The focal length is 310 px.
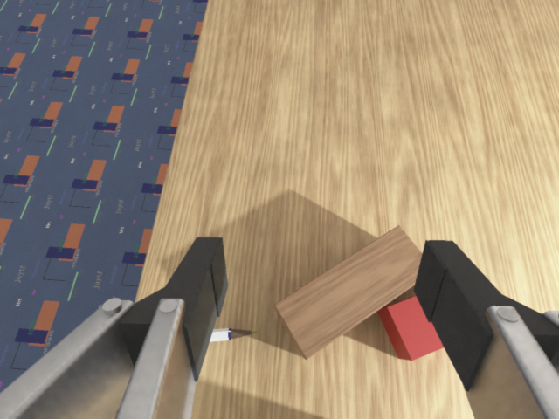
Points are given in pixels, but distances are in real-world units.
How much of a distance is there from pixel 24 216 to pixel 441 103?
4.584ft

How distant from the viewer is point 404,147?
0.38m

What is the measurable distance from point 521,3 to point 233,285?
588 mm

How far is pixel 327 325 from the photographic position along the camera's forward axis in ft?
0.83

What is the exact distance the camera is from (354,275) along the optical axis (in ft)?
0.88

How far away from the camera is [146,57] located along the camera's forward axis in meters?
1.48

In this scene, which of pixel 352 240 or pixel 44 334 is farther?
pixel 44 334

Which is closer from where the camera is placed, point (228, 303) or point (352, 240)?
point (228, 303)

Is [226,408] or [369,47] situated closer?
[226,408]

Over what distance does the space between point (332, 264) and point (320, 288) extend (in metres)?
0.06

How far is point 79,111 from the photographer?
135.8 cm

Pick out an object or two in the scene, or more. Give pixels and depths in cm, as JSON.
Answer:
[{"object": "block", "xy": [349, 291], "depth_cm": 26.3}]

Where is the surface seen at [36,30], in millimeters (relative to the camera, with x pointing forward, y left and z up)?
(1550, 1199, 880)

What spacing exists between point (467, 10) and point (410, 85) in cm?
18.4

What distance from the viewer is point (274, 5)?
0.47 m

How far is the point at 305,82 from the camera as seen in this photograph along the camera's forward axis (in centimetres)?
41.6

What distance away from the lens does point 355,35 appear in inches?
17.72

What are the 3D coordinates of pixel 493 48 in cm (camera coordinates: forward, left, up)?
(43.9, -30.0, 22.5)
